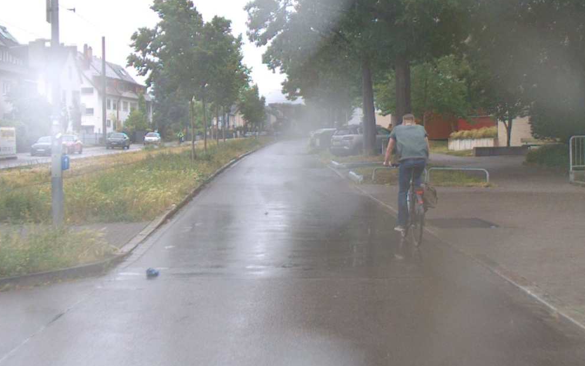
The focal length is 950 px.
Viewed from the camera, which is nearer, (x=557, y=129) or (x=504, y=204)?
(x=504, y=204)

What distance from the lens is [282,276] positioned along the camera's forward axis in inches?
388

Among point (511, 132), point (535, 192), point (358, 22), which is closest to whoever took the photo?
point (535, 192)

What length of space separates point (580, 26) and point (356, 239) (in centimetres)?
1754

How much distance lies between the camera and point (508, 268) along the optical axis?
10196mm

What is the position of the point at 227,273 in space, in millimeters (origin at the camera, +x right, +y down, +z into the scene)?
(-692, 909, 10128)

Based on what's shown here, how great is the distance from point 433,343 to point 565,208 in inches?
265

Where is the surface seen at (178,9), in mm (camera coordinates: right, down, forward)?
(-4161, -6017, 34306)

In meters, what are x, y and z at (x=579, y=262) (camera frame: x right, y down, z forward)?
(3.19, 0.84, 10.60)

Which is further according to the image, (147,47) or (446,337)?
(147,47)

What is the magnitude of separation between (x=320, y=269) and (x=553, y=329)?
345 centimetres

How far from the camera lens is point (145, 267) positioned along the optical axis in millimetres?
10684

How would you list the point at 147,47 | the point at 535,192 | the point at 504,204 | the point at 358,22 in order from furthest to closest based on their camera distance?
the point at 147,47 > the point at 358,22 > the point at 535,192 > the point at 504,204

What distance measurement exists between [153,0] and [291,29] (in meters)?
8.32

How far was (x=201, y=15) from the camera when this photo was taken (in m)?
40.9

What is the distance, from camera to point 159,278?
10062mm

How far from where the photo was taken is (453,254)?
12.0 meters

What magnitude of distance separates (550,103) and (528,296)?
22972 mm

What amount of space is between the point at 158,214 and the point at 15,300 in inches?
296

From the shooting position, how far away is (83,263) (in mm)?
10485

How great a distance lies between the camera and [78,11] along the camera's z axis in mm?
9793

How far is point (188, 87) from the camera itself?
116ft

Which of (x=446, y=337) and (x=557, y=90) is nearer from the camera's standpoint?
(x=446, y=337)
